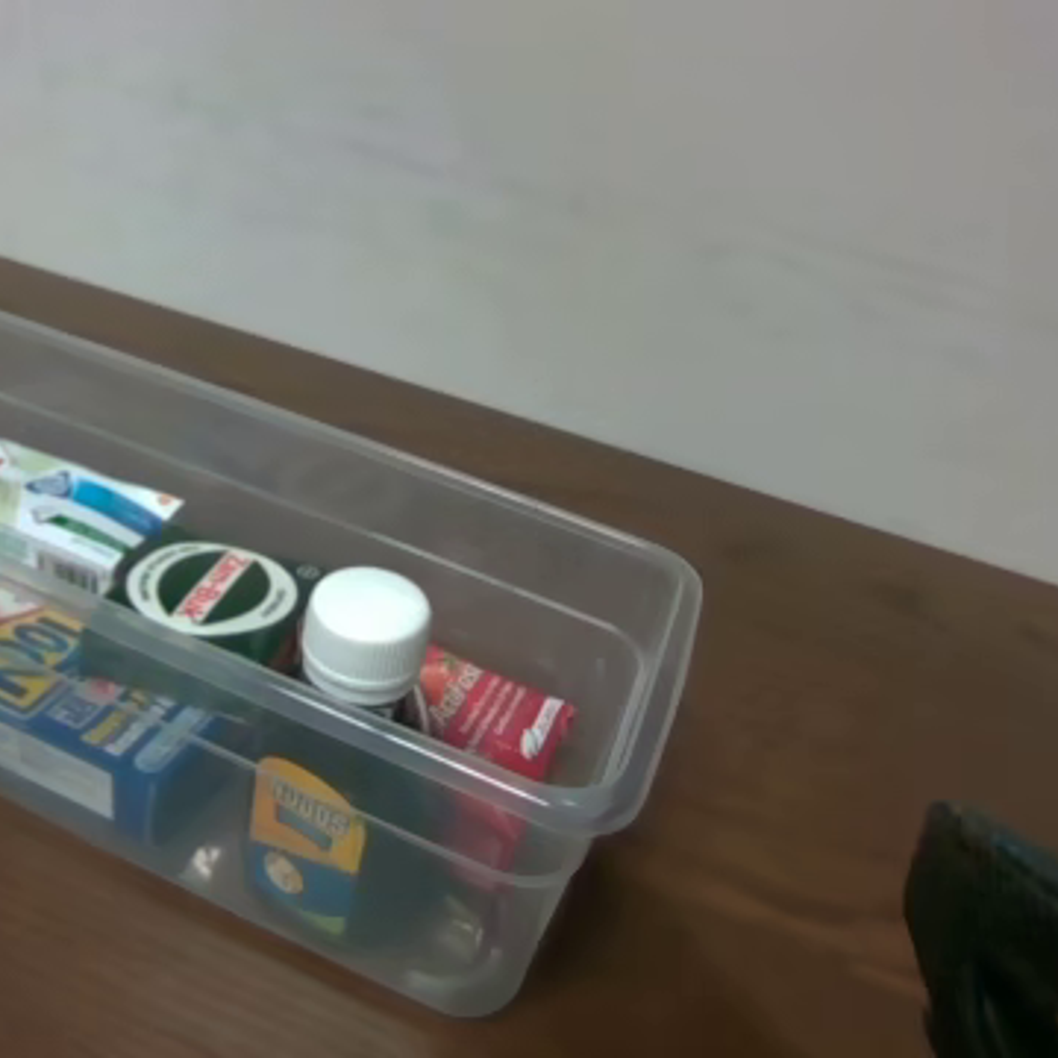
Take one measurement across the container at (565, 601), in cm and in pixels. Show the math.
Actual size ≈ 15.9 cm
Edge pixels: (50, 819), (209, 386)
Apparent size = √((209 - 50)² + (819 - 386)²) = 461 px
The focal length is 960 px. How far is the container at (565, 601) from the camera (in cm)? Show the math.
Distance = focal length × actual size / apparent size = 960 × 15.9 / 461 = 33.1 cm
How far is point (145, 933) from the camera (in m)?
0.27
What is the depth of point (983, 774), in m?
0.40
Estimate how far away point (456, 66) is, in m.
0.54
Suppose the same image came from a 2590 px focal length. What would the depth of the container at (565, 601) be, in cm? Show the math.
Distance = focal length × actual size / apparent size = 2590 × 15.9 / 461 = 89.3 cm
